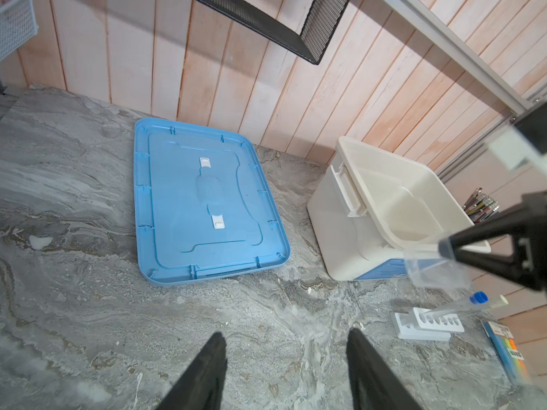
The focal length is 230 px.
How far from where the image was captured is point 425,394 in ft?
1.261

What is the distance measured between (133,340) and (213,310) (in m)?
0.096

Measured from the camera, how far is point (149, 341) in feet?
0.919

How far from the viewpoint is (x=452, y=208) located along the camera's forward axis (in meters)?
0.498

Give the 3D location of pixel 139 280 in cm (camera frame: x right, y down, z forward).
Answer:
(-17.8, 9.5, 31.5)

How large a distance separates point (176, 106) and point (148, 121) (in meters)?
0.068

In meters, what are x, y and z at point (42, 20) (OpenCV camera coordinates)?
(-0.357, -0.268, 0.384)

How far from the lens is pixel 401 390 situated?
0.060 metres

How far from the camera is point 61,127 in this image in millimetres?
407

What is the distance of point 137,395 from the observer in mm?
248

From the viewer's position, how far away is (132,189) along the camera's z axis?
0.390 meters

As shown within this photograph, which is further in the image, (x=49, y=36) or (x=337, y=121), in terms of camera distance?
(x=337, y=121)

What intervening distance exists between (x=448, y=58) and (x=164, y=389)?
806 millimetres

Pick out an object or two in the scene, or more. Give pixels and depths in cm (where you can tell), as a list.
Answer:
- blue-capped tube [462,305]
- bin [340,213]
- white-capped tube [496,301]: 35.8 cm

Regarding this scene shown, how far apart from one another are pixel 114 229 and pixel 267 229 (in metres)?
0.242

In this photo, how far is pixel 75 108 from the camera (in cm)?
44.1

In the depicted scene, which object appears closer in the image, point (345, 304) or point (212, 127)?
point (345, 304)

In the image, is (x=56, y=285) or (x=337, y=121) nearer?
(x=56, y=285)
